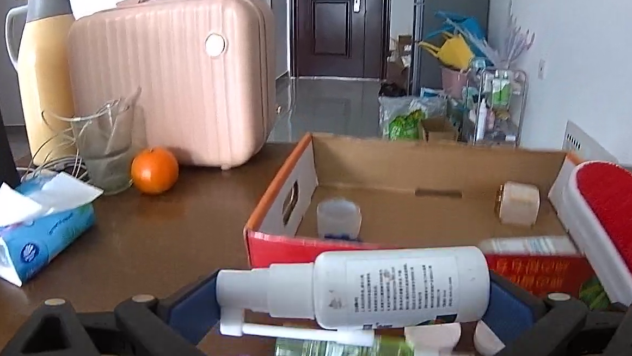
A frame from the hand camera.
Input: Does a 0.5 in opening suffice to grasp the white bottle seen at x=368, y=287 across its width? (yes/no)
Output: no
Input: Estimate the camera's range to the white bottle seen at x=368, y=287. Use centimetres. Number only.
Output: 12.6
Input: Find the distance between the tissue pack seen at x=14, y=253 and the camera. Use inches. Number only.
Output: 11.2
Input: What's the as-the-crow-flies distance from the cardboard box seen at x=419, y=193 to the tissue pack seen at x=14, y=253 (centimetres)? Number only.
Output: 46.1
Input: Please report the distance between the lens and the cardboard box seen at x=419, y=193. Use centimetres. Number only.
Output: 49.9
